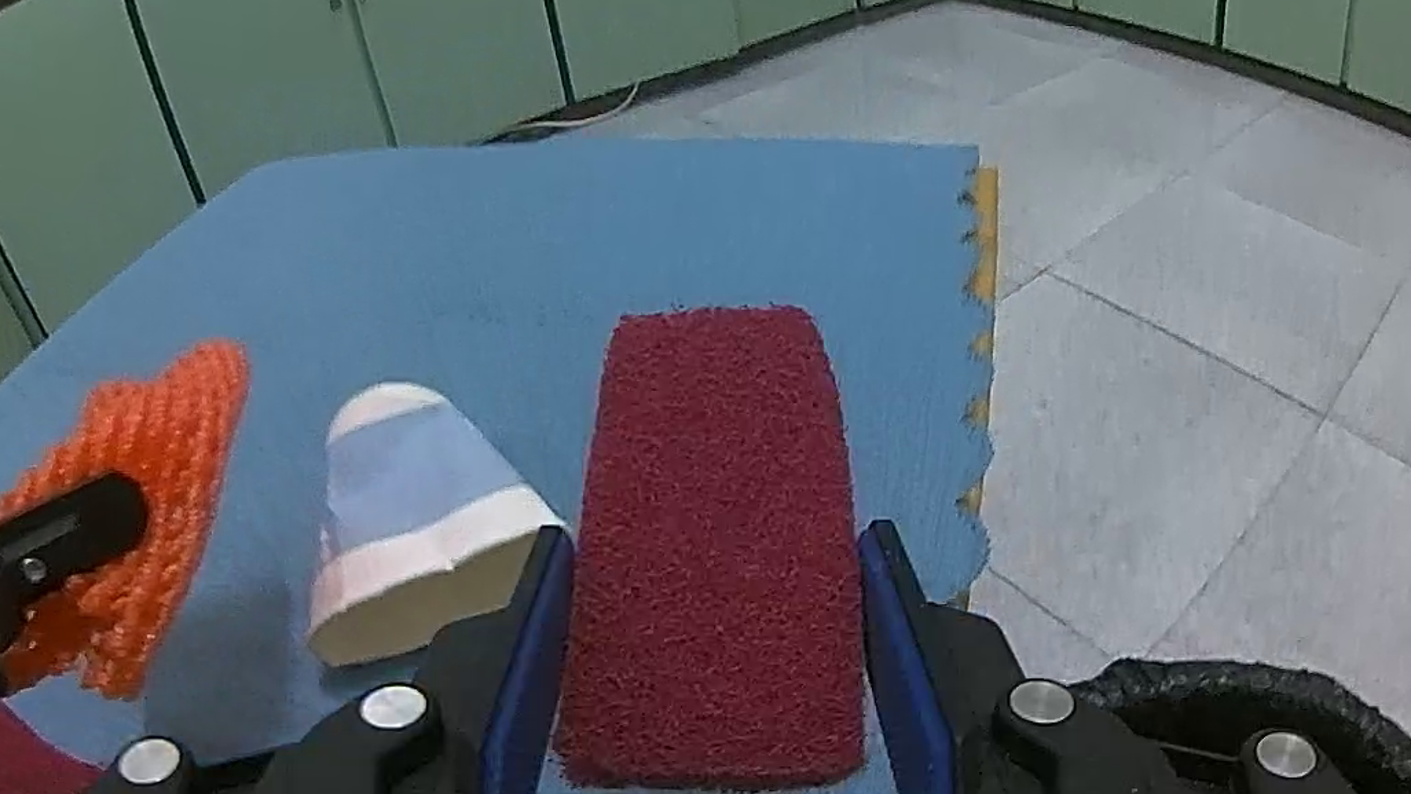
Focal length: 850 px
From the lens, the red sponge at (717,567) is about 11.4 cm away.
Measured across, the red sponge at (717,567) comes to 3.9 cm.
